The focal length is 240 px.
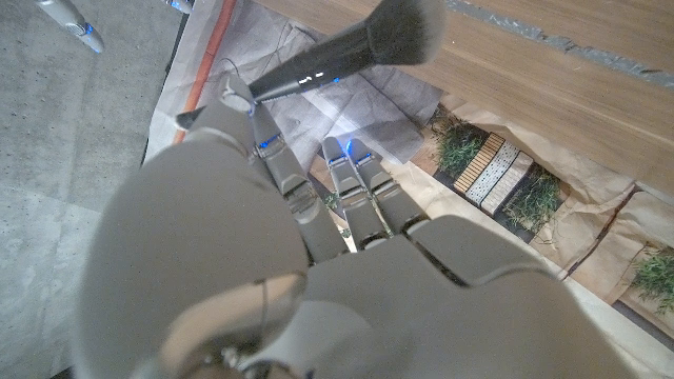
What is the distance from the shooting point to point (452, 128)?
0.48 metres

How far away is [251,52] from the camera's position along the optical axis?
64.9 centimetres

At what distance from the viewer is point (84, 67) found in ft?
2.02

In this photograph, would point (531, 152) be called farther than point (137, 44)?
No

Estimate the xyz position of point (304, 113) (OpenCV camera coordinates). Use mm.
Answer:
(-69, -192, 604)

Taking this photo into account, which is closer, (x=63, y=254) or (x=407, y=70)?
(x=407, y=70)

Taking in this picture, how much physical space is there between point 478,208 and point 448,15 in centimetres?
33.9

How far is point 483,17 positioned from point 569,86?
0.13 metres

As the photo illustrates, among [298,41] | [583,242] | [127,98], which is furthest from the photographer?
[127,98]

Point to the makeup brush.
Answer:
(348, 52)

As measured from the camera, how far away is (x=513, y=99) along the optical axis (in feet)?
1.19

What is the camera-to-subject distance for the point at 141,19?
0.66 meters

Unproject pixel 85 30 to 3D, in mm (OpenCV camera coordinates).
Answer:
(-257, -158, 247)

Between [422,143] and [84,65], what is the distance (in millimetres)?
866

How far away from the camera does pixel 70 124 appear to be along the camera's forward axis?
648 mm

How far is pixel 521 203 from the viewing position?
44.7 centimetres

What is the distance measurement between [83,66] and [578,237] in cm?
116.2

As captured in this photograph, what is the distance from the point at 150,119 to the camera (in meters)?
0.79
